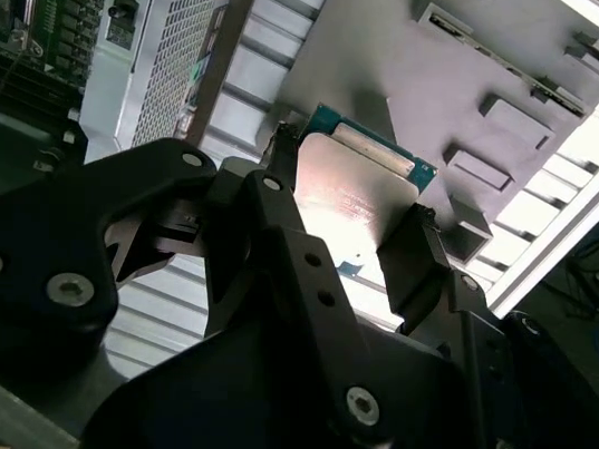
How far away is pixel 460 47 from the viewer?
31.7cm

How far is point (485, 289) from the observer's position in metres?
0.44

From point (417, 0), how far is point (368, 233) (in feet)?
0.75

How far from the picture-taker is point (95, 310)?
0.207ft

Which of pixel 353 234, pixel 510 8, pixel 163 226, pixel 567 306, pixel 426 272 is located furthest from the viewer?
pixel 567 306

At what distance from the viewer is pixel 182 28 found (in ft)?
0.75

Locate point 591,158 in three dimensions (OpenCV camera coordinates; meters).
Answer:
(0.246, -0.055, 0.360)

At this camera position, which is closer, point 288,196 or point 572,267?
point 288,196

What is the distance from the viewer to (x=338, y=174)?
0.14 meters

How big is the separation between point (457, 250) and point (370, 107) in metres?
0.15

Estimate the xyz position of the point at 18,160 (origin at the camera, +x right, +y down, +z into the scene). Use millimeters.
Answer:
(-209, -47, 332)

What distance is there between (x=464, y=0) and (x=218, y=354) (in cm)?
31.8

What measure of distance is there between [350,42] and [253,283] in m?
0.28

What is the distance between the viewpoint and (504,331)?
0.353 ft

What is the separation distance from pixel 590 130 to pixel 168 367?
393 millimetres

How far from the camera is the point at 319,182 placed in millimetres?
143

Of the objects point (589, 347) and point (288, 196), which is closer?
point (288, 196)

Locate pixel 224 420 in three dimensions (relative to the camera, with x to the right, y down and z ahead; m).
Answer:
(-0.010, 0.026, 0.059)

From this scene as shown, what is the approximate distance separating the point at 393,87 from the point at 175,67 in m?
0.17

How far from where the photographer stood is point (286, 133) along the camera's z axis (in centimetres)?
14.3

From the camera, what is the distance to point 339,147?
0.14 m

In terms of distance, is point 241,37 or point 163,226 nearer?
point 163,226

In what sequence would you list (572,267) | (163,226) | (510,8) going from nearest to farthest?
1. (163,226)
2. (510,8)
3. (572,267)
